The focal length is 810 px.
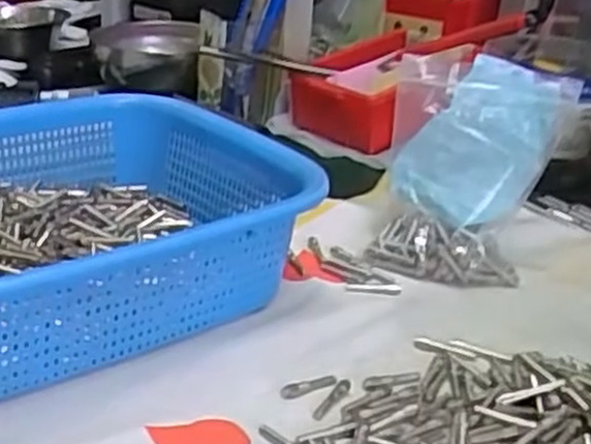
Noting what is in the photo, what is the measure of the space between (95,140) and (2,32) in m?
0.369

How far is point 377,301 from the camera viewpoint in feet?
1.499

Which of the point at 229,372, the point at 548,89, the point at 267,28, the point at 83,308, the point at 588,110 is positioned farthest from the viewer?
the point at 267,28

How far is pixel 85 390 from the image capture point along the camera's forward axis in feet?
1.162

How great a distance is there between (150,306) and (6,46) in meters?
0.566

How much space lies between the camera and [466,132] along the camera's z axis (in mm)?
472

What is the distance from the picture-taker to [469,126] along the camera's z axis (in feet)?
1.541

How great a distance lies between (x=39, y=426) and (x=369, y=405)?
14.5 cm

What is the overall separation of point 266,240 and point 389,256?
4.63 inches

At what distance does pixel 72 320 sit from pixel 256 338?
10.5cm

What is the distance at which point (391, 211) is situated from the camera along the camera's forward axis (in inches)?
20.03

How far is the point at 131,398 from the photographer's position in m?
0.353

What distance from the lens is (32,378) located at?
0.343 m

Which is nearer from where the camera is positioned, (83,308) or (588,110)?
(83,308)

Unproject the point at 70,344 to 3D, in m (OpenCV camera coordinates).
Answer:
(-0.100, 0.054, 0.347)

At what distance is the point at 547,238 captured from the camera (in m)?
0.532

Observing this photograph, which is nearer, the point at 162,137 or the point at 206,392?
the point at 206,392

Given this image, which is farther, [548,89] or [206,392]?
[548,89]

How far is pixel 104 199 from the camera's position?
1.673ft

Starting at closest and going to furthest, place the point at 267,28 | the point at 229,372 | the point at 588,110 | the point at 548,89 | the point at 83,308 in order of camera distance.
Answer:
the point at 83,308, the point at 229,372, the point at 548,89, the point at 588,110, the point at 267,28

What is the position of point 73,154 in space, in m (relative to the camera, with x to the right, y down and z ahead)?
(-0.147, -0.045, 0.523)

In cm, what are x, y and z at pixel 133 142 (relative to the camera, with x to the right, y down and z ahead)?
(-10.8, -5.3, 53.0)

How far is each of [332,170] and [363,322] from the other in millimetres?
255
